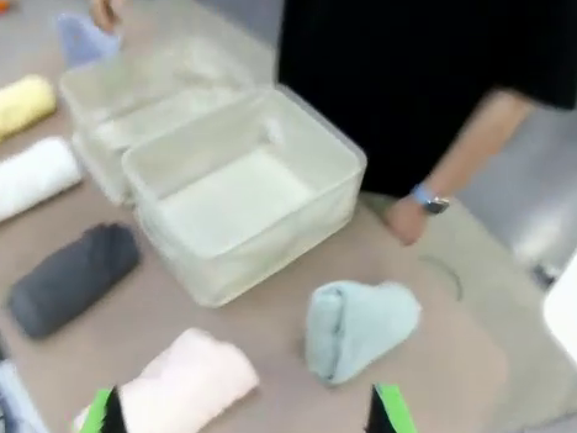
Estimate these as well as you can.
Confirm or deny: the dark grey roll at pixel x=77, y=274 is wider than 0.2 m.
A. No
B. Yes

A

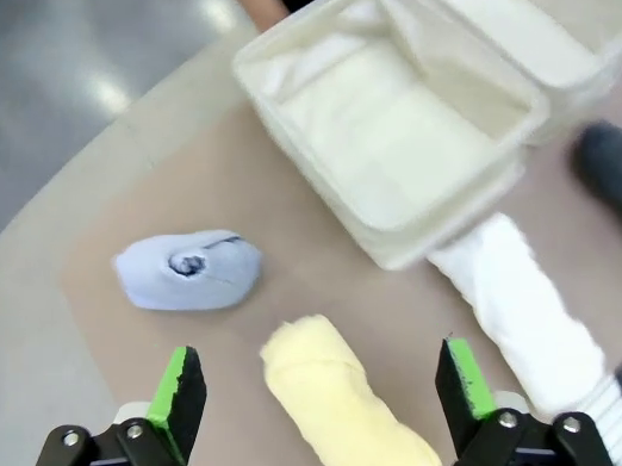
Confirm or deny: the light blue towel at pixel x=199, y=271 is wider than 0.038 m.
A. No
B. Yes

B

